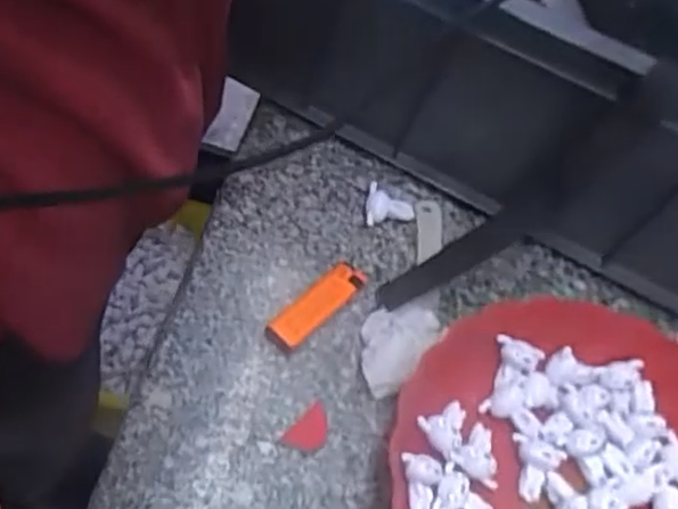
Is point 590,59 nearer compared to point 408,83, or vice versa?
point 590,59

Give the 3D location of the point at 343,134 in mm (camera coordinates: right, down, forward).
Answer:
(2, -95, 599)

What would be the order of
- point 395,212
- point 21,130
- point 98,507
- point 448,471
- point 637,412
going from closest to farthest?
point 21,130
point 98,507
point 448,471
point 637,412
point 395,212

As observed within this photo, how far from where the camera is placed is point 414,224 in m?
0.58

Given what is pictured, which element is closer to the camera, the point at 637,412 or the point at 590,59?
the point at 590,59

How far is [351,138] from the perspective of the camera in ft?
1.97

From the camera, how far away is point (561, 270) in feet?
1.96

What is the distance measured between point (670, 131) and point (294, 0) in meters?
0.25

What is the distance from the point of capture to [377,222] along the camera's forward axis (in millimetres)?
562

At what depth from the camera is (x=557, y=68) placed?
0.48 metres

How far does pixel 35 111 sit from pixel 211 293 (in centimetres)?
21.7

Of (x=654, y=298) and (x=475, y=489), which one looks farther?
(x=654, y=298)

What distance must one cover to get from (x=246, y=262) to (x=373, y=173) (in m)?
0.14

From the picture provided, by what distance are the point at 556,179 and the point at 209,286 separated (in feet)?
0.83

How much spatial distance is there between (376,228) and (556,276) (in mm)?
143

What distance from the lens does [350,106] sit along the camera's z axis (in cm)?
58.2

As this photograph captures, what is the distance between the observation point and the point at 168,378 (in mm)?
458

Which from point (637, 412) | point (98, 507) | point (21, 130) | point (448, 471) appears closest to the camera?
point (21, 130)

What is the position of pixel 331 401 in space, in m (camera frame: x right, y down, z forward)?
(-0.006, 0.093, 0.480)

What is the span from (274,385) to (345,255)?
0.12 metres

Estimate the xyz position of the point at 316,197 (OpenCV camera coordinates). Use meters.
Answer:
(-0.018, -0.043, 0.570)

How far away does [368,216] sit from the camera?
56.3 centimetres

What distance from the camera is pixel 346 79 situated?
56.3cm
